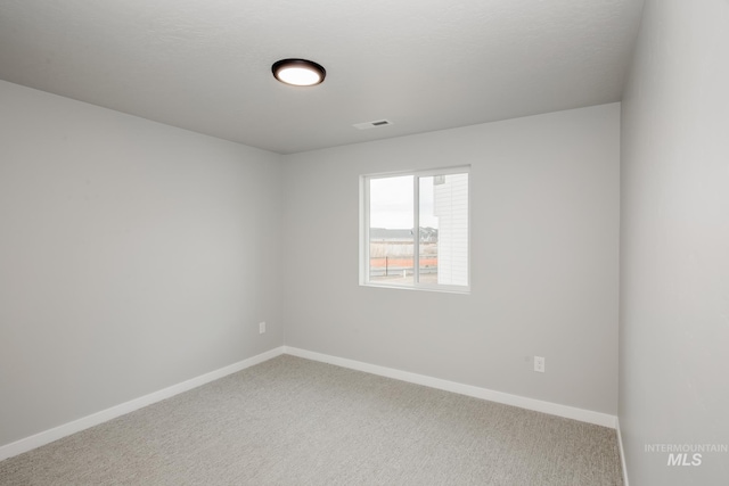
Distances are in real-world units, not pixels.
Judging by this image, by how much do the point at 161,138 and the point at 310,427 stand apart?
2.74m

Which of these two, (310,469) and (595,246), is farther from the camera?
(595,246)

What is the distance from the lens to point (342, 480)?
7.57 ft

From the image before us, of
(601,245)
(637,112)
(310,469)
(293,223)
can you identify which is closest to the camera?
(637,112)

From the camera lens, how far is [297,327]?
462 cm

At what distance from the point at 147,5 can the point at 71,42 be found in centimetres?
65

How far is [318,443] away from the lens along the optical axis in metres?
2.72

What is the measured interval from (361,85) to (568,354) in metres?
2.56

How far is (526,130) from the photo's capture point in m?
3.21

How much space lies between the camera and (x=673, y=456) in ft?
3.59

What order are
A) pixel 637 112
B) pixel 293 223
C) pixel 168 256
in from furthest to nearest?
pixel 293 223 > pixel 168 256 > pixel 637 112

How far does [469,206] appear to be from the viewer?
11.5 ft

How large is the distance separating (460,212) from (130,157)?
2.90 metres

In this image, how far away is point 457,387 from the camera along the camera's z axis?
357 centimetres

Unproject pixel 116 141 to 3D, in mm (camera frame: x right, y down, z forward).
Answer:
(-1978, -809, 3109)

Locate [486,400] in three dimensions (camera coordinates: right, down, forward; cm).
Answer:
(107, 137, 340)

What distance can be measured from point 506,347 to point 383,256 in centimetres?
153

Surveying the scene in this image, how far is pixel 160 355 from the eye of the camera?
3439 millimetres

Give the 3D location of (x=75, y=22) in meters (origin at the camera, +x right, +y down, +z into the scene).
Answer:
(-1.36, -1.04, 1.84)

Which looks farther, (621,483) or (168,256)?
(168,256)

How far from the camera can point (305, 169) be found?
14.8 ft

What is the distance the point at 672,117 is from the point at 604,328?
2.20m

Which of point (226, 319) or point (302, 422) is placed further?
point (226, 319)
